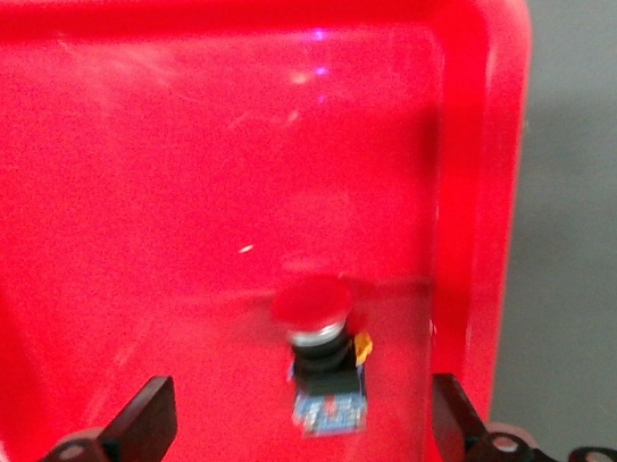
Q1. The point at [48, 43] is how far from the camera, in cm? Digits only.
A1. 18.4

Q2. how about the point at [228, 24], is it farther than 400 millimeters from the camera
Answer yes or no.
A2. no

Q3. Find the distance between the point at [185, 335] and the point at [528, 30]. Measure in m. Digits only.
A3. 0.216

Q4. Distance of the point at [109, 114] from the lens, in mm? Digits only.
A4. 194

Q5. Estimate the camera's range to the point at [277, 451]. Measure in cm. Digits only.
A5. 26.7

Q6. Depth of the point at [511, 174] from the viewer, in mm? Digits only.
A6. 167

